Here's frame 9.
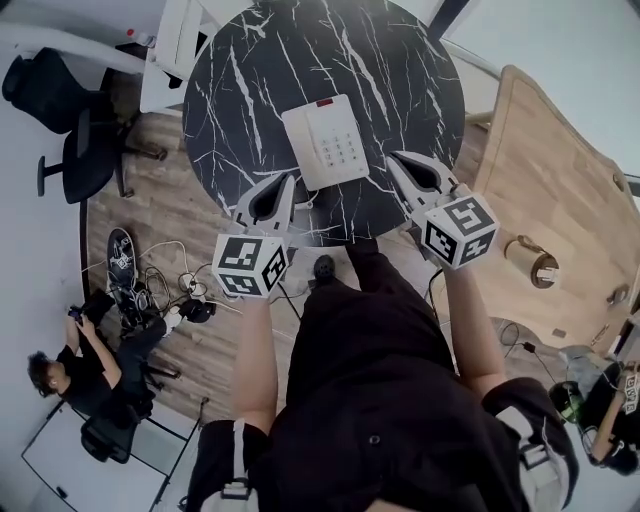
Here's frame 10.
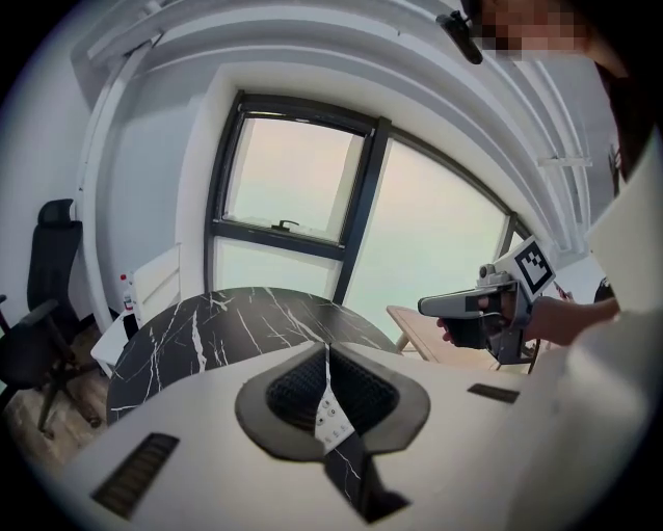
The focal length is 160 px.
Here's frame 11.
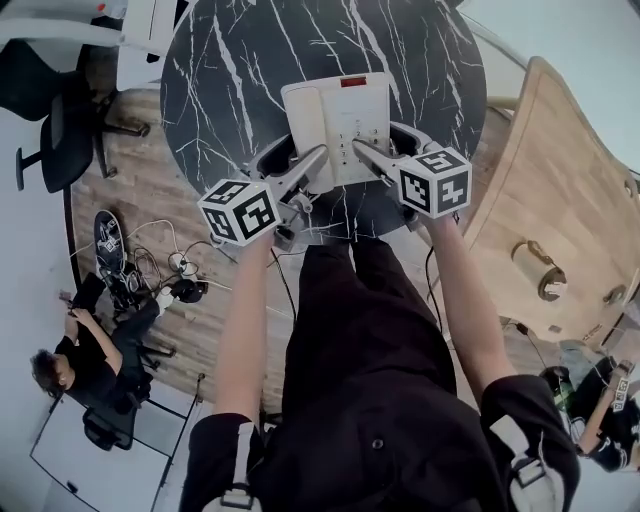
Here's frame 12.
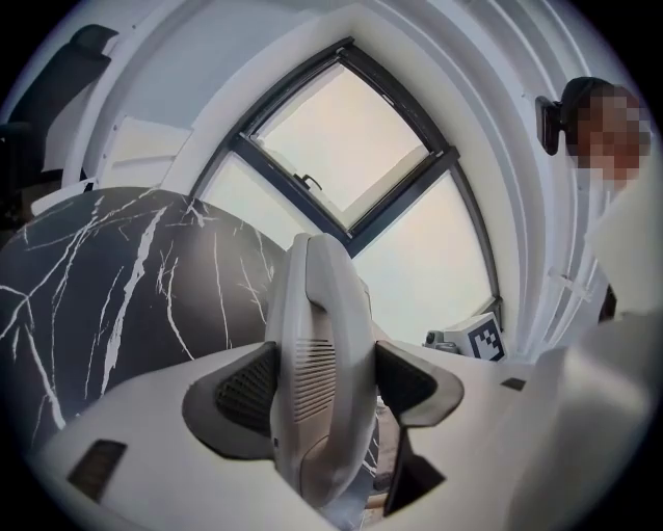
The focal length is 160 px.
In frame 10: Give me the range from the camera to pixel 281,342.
406 millimetres.
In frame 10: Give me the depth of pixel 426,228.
1054 millimetres.
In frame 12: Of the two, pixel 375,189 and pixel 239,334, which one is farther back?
Pixel 375,189.
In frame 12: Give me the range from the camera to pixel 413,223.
935 millimetres.
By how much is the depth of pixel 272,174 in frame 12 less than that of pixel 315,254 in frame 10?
246 millimetres.
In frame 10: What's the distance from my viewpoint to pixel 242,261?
976 millimetres.
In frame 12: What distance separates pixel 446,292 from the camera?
1191 millimetres.
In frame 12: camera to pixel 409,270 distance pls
1069 millimetres.
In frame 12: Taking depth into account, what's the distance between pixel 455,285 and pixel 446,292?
110 millimetres.
